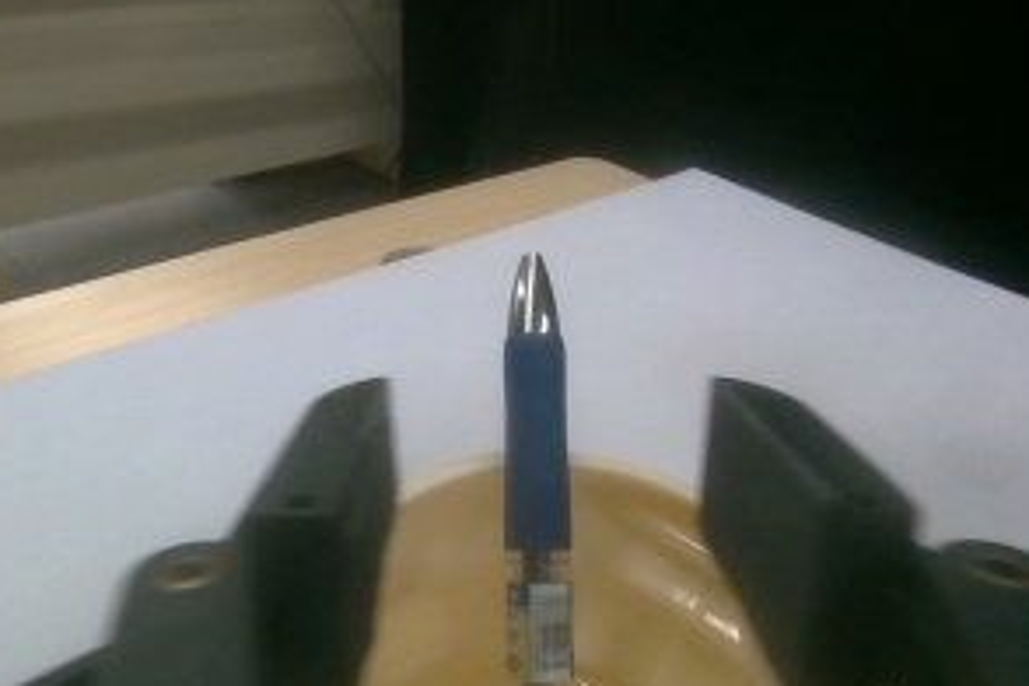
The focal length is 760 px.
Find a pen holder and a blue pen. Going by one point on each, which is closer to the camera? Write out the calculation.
Pen holder: at (642, 568), depth: about 15.5 cm
Blue pen: at (540, 593), depth: about 12.8 cm
Comparison: 12.8 < 15.5
Closer to the camera: blue pen
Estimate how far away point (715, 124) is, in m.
0.92
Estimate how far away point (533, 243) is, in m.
0.45
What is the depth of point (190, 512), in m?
0.26
